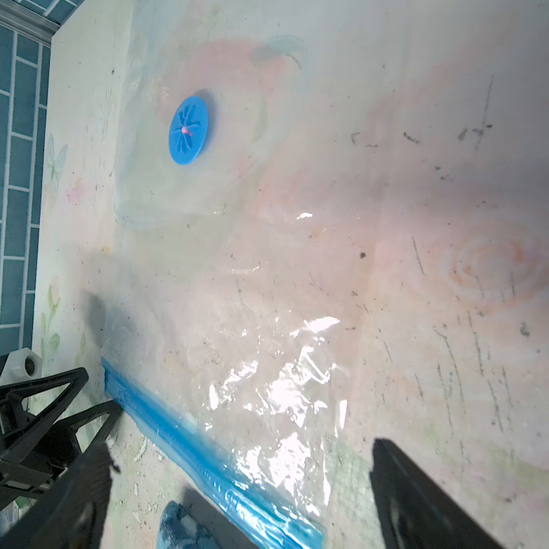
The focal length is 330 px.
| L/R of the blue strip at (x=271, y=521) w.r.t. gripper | right |
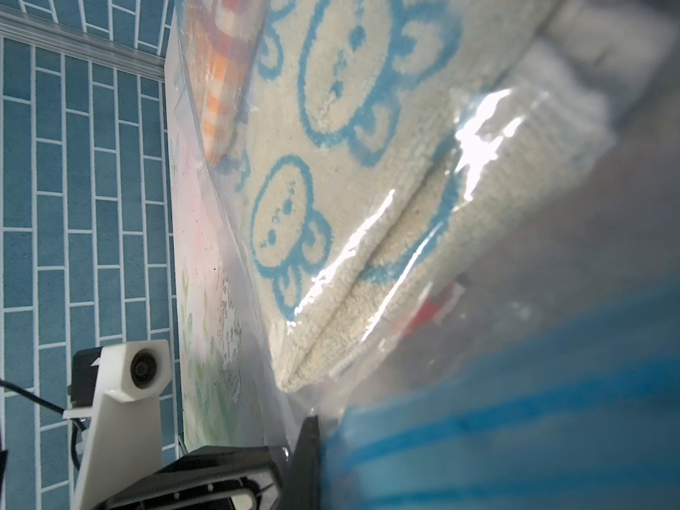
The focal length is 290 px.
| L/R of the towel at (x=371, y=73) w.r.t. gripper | right |
